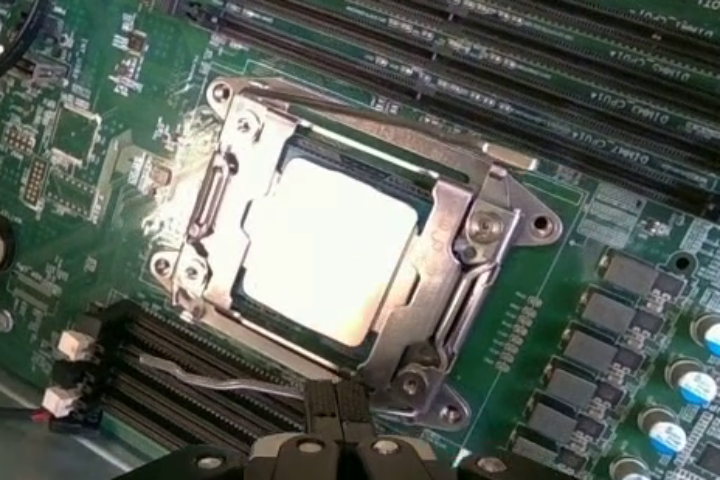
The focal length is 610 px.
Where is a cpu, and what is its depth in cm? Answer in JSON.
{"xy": [326, 252], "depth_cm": 16.3}
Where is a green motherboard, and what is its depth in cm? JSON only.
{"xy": [72, 146], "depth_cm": 19.6}
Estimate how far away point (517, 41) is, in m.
0.146
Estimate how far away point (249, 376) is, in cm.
18.1
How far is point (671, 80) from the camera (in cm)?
13.6
